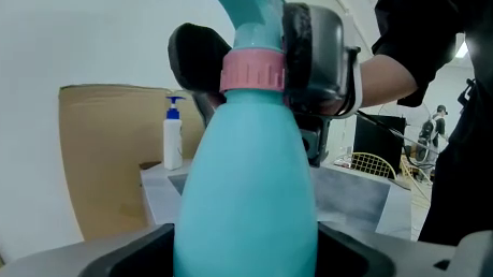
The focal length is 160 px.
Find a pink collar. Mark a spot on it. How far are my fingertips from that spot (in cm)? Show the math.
Where the fingertips would meet: at (252, 217), depth ~ 11.0 cm
Pink collar: at (252, 72), depth ~ 5.9 cm
Forward = object depth - fingertip depth = 5.9 - 11.0 = -5.1 cm
Right of the fingertips ~ -0.4 cm
Down from the fingertips ~ -8.0 cm
Straight-line distance = sqrt(forward**2 + right**2 + down**2) = sqrt((-5.1)**2 + (-0.4)**2 + (-8.0)**2) = 9.5 cm
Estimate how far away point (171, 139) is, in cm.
34.5
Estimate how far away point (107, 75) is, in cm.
32.8
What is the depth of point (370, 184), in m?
0.35
